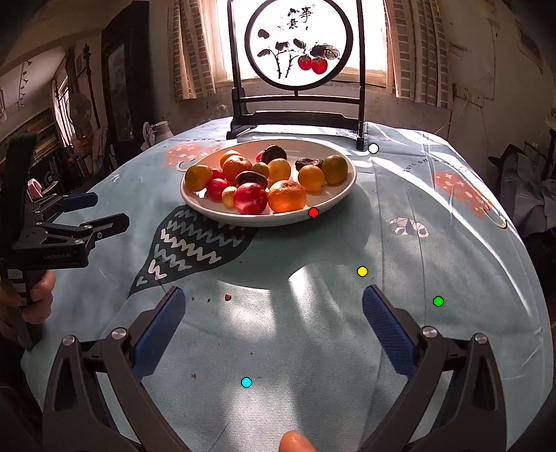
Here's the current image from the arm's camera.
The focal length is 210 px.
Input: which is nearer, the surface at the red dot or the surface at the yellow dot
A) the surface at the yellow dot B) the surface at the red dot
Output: A)
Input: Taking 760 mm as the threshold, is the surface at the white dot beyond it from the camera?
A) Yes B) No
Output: B)
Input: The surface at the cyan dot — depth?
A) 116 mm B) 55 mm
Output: A)
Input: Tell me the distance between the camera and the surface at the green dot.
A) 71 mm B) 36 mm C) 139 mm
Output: C)
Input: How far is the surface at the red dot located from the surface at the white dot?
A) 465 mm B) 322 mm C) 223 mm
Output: B)
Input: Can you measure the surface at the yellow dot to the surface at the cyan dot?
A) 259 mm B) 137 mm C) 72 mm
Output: B)
